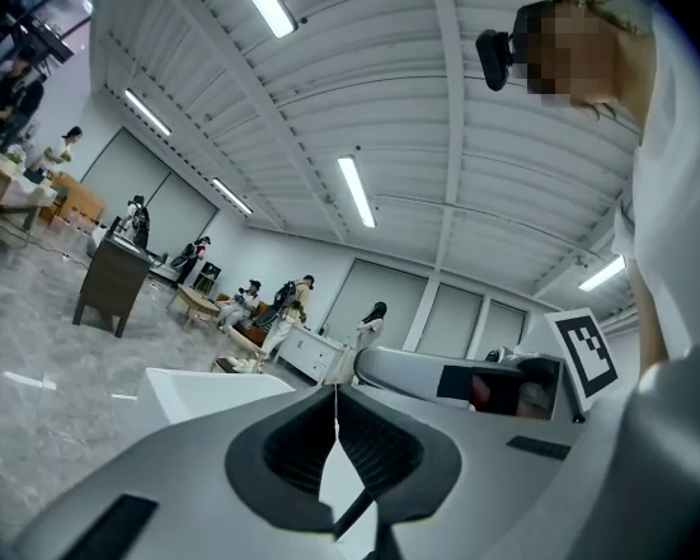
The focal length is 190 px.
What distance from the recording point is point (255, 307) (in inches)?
145.10

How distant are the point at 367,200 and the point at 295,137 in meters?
1.272

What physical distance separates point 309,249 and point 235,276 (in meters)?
2.250

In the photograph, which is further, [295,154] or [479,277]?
[479,277]

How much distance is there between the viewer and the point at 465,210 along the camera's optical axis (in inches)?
75.42

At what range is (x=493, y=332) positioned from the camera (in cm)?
278.1

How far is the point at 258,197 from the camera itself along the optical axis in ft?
12.848

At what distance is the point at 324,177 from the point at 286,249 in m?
2.405

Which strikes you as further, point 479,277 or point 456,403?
point 479,277

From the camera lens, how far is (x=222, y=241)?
4805 mm

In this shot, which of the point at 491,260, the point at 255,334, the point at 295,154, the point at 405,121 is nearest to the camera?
the point at 405,121

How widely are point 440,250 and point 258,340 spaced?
3.546 meters

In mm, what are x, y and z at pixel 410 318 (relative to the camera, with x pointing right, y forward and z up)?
(1088, 3306, -668)

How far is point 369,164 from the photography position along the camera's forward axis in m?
2.210

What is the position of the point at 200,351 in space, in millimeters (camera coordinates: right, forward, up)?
(-1796, 1824, -846)

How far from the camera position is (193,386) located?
0.500 metres

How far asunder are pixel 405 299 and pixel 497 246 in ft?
5.675

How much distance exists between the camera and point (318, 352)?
2.900m

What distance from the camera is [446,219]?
2.211m

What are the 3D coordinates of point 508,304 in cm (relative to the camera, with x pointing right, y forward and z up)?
(274.9, 281.8, -37.8)

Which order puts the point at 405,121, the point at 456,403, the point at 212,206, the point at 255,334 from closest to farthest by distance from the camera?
the point at 456,403, the point at 405,121, the point at 255,334, the point at 212,206

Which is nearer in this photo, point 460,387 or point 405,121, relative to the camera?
point 460,387

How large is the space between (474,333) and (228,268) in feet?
19.324
